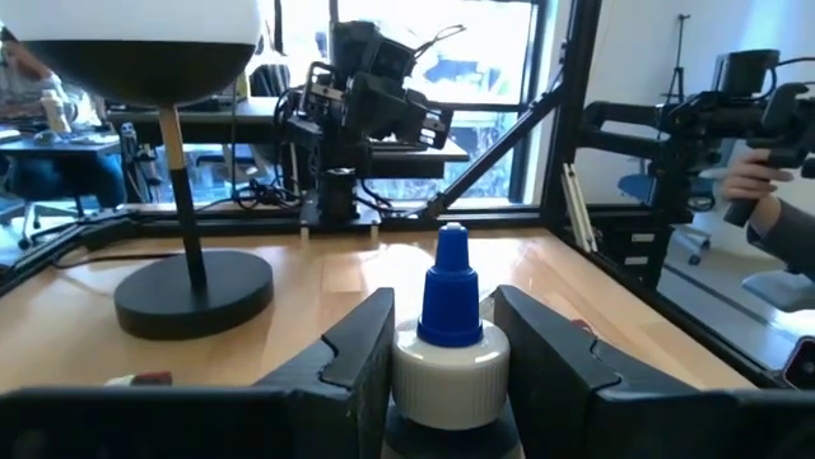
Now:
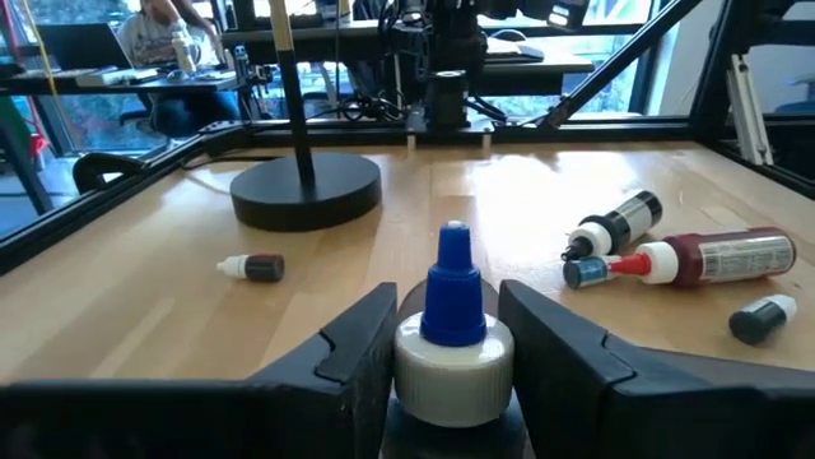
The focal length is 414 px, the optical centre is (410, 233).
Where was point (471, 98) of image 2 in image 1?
[360, 191]
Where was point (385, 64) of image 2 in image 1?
[282, 149]
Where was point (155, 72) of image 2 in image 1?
[17, 131]
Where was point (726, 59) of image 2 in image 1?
[559, 165]
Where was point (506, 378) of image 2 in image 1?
on the gripper
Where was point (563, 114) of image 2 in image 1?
[439, 207]
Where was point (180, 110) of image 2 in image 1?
[46, 171]
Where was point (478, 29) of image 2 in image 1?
[363, 136]
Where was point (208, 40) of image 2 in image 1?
[87, 98]
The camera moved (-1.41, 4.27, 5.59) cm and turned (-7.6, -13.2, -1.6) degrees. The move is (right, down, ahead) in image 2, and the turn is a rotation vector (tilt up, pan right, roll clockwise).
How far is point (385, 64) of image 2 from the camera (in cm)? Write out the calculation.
Same point in image 1: (282, 149)
Lens distortion: small
With the camera's turn undone = (282, 149) rotated by (7.6, 13.2, 1.6) degrees = (382, 92)
Parallax in y = 92 - 64 = 28 px
Pixels from centre = 92 - 233 = -141 px
Depth = (focal length * move down - pixels from centre * move ahead) / parallax = (414 * 4.27 - (-141) * 5.59) / 28 = (1767.78 - (-788.19)) / 28 = 2555.97 / 28 = 91.3 cm
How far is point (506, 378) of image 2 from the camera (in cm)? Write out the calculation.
Same point in image 1: it moves with the camera, so can't triangulate
Depth: about 8.9 cm
